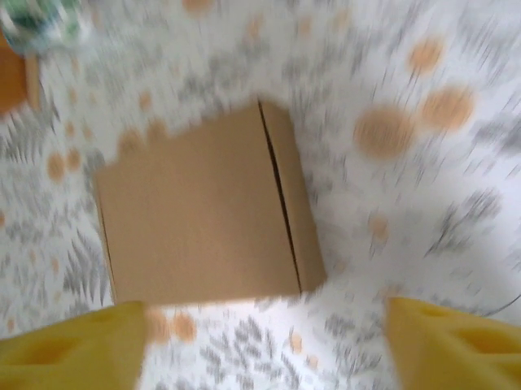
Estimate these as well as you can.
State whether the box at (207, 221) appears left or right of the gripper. left
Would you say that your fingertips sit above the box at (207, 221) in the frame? no
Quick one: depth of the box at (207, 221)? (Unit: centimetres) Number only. 24.5
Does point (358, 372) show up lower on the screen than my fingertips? yes
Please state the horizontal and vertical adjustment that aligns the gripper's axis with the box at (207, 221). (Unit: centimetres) left: 4.3, down: 5.0
